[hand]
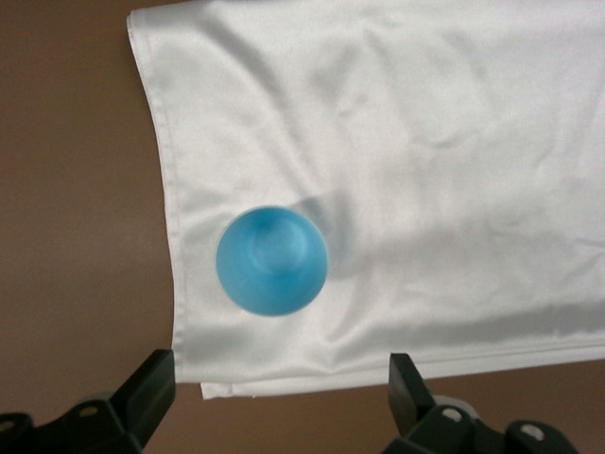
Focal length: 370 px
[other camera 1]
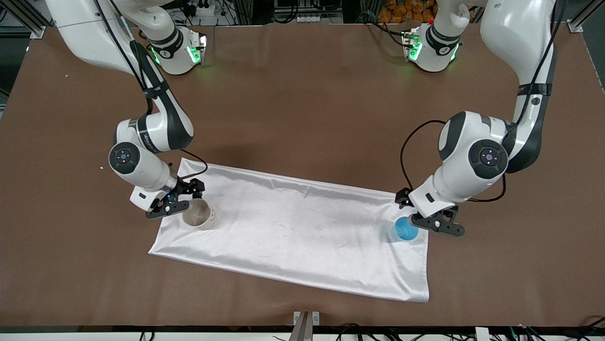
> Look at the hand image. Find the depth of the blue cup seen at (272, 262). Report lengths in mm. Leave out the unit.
254
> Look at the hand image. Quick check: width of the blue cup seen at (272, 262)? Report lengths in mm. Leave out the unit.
79
